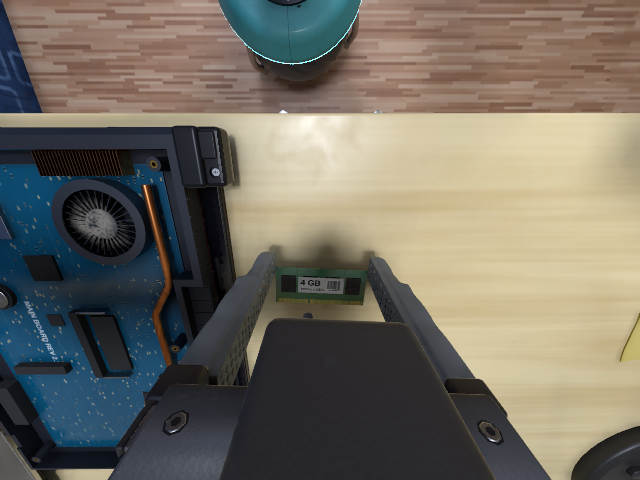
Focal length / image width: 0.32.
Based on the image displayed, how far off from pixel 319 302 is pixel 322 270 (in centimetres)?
2.8

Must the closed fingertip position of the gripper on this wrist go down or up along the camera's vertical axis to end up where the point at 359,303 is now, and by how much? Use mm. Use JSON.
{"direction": "down", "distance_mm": 31}

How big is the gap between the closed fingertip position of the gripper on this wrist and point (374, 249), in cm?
5.5

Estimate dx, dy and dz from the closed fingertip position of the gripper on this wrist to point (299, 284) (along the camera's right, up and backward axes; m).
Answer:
(-0.017, -0.015, -0.002)

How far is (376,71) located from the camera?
88.6cm

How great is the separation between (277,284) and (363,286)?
0.07 m

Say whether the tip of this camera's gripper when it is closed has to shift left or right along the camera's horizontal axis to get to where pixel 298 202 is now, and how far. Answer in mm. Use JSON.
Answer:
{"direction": "left", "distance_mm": 19}

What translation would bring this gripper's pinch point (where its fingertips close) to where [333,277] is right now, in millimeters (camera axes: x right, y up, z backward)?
(8, -9, 0)

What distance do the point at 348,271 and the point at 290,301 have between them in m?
0.05

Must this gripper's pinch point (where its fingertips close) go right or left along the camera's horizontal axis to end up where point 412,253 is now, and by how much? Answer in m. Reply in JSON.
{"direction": "right", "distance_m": 0.079}

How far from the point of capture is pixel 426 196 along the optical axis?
0.18 metres

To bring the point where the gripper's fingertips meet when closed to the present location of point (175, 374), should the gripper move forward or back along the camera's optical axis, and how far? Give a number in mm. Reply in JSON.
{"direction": "back", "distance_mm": 102}

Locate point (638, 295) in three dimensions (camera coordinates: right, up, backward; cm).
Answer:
(29.9, -5.2, -21.4)

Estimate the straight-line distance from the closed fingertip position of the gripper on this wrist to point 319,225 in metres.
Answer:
0.04

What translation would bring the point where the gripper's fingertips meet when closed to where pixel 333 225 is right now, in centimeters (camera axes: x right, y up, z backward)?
(1.0, 3.0, -2.1)

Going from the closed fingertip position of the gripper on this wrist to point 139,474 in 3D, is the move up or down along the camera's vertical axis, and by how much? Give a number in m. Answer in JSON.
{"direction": "down", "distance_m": 0.023}

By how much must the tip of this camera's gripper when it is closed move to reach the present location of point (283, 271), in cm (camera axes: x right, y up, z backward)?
(-2.8, -0.5, 0.1)

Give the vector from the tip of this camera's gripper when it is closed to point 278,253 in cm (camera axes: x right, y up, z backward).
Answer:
(-3.7, 0.7, -2.9)

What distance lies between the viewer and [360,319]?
0.22 m

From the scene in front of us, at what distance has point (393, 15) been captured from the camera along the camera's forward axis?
82.9 centimetres
